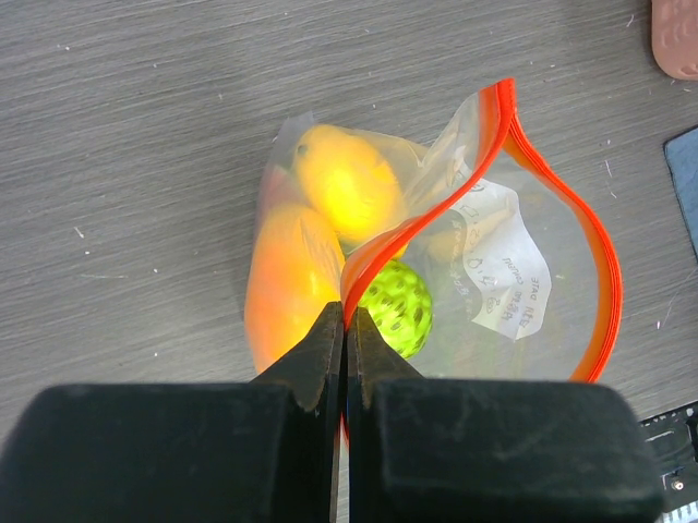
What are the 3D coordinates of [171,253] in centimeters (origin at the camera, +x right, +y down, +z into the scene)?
(-15.0, -0.9, 36.1)

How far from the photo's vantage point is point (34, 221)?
0.343 metres

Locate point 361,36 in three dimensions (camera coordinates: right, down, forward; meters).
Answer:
(0.010, -0.194, 0.364)

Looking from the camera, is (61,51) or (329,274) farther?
(61,51)

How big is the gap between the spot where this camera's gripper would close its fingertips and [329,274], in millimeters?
96

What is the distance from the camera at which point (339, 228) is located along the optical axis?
269 mm

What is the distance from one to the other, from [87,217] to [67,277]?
53 millimetres

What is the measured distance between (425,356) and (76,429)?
368 mm

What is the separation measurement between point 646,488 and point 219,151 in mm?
369

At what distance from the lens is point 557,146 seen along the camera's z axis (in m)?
0.399

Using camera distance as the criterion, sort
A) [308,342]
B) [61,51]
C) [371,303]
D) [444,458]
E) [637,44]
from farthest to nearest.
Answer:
[637,44] → [61,51] → [371,303] → [308,342] → [444,458]

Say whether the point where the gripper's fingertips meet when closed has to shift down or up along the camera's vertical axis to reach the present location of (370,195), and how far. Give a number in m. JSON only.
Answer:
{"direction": "up", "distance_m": 0.060}

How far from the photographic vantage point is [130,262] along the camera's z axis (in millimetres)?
357

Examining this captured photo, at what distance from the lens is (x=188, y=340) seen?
1.216 ft

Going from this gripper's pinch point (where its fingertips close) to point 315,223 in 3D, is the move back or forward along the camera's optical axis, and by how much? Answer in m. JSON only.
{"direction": "forward", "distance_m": 0.110}

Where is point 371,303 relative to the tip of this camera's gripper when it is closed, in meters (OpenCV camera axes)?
(0.017, 0.009, 0.132)

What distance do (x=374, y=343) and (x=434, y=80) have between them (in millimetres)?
335

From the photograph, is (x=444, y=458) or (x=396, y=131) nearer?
(x=444, y=458)

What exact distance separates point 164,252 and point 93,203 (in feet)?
0.223

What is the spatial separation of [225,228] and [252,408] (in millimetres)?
348

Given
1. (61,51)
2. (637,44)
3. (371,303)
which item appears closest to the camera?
(371,303)

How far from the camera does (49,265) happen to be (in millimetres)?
348

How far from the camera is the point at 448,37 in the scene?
14.73 inches

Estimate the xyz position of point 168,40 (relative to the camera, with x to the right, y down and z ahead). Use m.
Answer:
(-0.146, -0.180, 0.343)

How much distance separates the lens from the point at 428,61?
14.72 inches

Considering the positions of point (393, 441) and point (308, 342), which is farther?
point (308, 342)

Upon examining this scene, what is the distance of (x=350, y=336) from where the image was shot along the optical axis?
111 millimetres
